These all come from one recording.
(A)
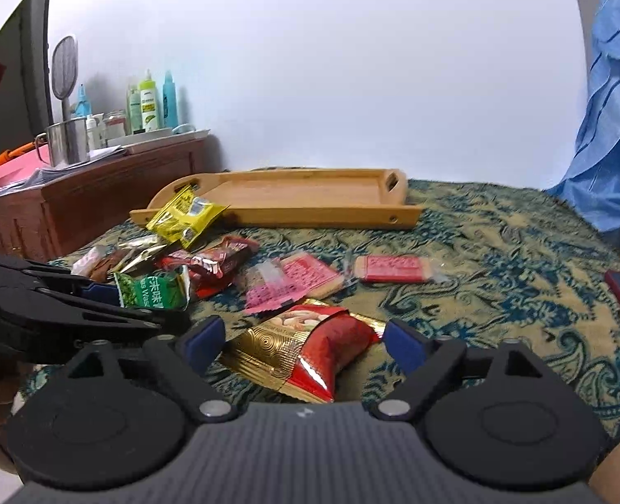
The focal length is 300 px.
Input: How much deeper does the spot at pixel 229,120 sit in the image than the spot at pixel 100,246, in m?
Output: 0.40 metres, approximately.
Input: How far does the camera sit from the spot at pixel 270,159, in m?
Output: It's roughly 0.77 metres from the lens.
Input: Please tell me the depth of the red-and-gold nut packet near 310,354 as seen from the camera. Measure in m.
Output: Maybe 0.12 metres.
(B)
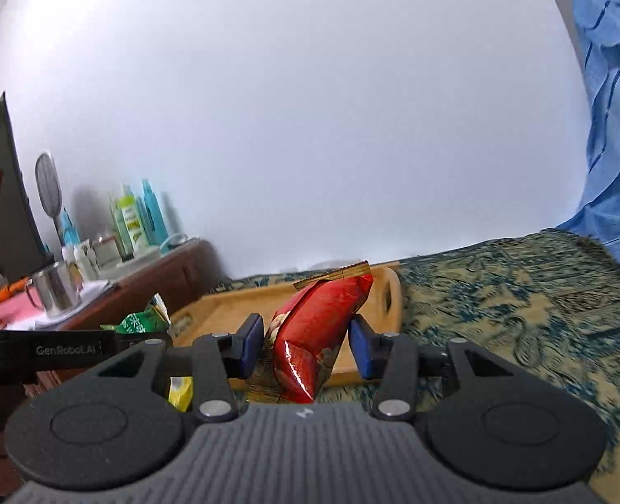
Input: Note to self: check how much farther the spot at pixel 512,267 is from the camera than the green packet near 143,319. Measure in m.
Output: It's 0.20 metres farther away.
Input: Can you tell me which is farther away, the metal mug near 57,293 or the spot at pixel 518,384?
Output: The metal mug near 57,293 is farther.
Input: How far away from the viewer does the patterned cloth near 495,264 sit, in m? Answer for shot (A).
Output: 0.25 metres, roughly.
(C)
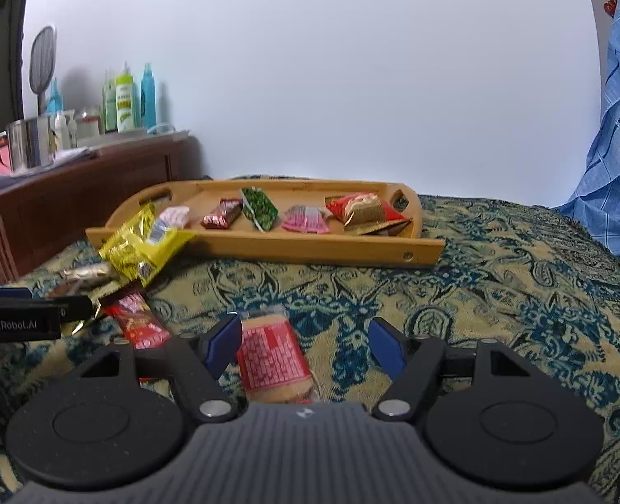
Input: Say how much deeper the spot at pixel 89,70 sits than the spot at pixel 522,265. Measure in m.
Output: The gap is 0.42 metres.
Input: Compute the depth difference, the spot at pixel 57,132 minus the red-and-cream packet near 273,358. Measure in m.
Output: About 0.29 metres.
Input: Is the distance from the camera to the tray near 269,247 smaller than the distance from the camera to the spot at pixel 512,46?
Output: yes
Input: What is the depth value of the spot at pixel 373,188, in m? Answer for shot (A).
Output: 0.48 metres.
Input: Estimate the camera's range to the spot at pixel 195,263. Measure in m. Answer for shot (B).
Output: It's about 0.73 metres away.
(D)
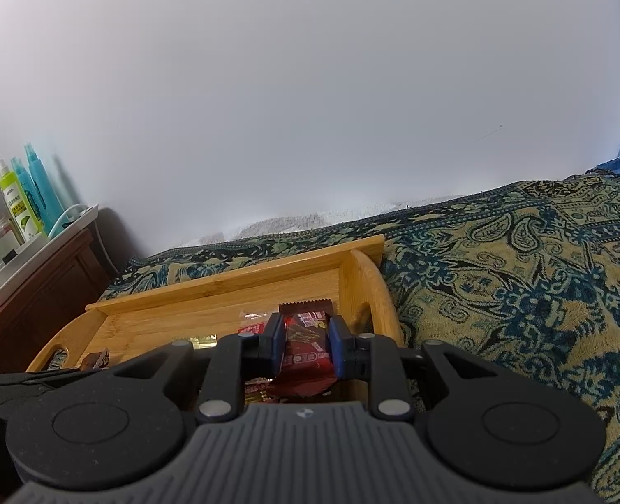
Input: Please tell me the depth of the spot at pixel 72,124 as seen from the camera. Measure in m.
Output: It's about 0.42 metres away.
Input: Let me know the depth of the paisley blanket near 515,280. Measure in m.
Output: Maybe 0.19 metres.
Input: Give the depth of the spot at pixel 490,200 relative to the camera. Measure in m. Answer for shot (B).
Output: That's 0.56 metres.
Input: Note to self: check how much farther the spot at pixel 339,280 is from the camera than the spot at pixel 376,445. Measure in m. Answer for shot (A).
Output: Roughly 0.18 metres farther from the camera.
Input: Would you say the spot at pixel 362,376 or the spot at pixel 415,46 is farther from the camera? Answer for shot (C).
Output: The spot at pixel 415,46 sits farther back.
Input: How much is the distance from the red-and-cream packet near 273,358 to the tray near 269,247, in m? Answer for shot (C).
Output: They're about 0.12 metres apart.
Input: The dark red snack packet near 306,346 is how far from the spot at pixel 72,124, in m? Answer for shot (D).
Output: roughly 0.60 metres
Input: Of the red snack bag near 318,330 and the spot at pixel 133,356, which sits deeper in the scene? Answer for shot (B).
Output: I'd go with the red snack bag near 318,330.
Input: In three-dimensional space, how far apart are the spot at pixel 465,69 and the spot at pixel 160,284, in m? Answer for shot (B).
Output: Around 0.79 metres.
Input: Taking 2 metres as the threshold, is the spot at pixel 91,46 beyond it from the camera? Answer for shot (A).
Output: no
